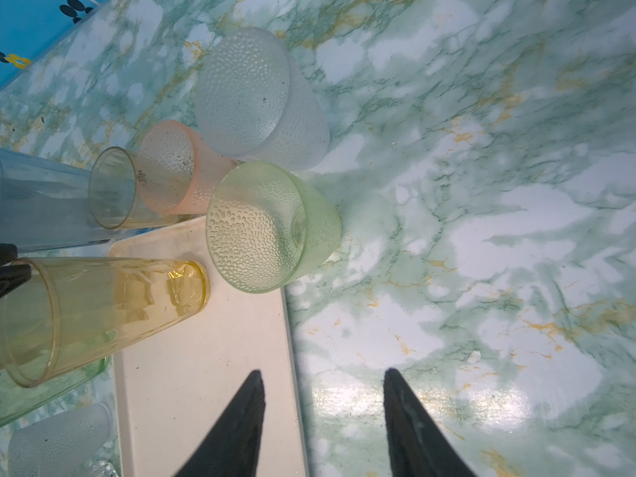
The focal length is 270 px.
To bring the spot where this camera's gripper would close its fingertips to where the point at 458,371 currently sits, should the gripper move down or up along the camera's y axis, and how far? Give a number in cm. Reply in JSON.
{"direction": "down", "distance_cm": 4.8}

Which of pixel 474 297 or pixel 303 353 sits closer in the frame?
pixel 474 297

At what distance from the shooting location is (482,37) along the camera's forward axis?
0.199 metres

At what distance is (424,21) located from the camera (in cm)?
21.5

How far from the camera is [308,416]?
260mm

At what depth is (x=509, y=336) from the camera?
0.194 metres

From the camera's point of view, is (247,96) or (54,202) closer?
(247,96)

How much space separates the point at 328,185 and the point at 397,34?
13.3 cm

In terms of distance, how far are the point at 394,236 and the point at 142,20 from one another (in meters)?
0.428

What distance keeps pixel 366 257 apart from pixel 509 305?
0.357ft

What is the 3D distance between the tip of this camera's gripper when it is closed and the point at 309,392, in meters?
0.187

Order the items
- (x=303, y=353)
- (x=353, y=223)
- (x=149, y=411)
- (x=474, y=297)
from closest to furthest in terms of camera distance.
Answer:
(x=474, y=297) → (x=353, y=223) → (x=303, y=353) → (x=149, y=411)

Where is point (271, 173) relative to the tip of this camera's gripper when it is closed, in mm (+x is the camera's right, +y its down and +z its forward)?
(-28, -85, 64)

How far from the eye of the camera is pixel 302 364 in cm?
26.2

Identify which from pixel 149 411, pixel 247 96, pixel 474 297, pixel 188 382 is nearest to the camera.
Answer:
pixel 247 96

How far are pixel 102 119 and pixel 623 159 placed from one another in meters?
0.574

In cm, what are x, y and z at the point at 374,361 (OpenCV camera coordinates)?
(4.9, 9.9, 23.4)

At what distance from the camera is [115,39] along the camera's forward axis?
0.379 m

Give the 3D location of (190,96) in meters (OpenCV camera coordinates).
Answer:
(-0.155, -0.162, 0.323)

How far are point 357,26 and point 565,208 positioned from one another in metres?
0.218

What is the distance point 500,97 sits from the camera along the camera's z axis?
7.67 inches

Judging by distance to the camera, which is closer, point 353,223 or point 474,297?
point 474,297

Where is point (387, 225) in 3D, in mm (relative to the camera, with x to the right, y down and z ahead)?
(60, -11, 229)

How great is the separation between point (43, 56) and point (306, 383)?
2.142ft

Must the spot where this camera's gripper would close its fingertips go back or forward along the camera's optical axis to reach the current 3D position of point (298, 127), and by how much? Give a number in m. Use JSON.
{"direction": "forward", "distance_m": 0.082}

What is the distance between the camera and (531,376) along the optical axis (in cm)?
18.9

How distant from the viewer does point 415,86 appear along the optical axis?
218 mm
